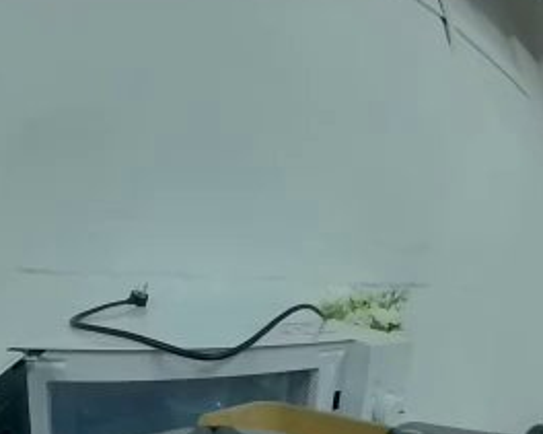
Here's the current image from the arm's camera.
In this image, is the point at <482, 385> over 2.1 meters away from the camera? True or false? False.
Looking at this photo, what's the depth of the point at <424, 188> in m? Roughly 0.990 meters from the viewpoint.
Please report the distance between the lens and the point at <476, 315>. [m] 1.057 meters, roughly.
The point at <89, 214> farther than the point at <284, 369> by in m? The point at <89, 214> is farther by 0.216 meters.
